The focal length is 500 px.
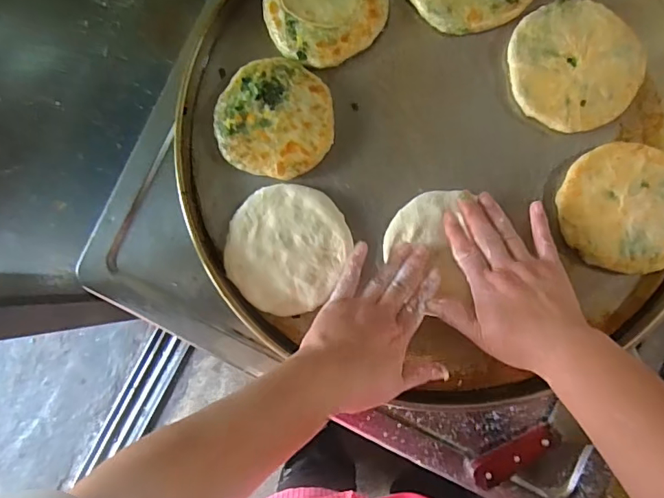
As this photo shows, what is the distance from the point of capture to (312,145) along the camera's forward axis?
0.51m

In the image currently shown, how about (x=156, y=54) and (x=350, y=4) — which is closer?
(x=350, y=4)

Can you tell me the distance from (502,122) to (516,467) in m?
0.35

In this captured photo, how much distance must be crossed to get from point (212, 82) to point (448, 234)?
11.59 inches

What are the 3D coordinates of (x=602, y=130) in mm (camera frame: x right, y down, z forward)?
(267, -116, 501)

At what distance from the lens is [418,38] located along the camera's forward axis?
1.741 feet

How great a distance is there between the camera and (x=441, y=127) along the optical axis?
0.53m

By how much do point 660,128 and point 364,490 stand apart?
96.3 cm

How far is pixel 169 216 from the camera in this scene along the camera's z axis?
0.58m

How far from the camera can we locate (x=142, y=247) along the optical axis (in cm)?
57.6

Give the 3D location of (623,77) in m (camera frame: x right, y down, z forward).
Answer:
(0.280, -0.165, 0.488)

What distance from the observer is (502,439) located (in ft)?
1.74

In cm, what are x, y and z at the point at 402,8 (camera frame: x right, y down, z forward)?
(7.4, -25.2, 53.1)

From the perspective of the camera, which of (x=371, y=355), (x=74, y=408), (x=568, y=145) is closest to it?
(x=371, y=355)

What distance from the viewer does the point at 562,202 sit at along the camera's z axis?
49.3 cm

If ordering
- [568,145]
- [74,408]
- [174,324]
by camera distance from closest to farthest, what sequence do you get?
[568,145] → [174,324] → [74,408]

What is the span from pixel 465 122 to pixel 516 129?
0.165ft

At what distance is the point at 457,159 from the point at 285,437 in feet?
1.05

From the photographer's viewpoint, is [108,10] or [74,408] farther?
[74,408]

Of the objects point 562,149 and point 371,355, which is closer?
point 371,355

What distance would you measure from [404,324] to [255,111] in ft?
0.85

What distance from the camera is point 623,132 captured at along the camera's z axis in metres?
0.50

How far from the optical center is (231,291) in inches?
19.72
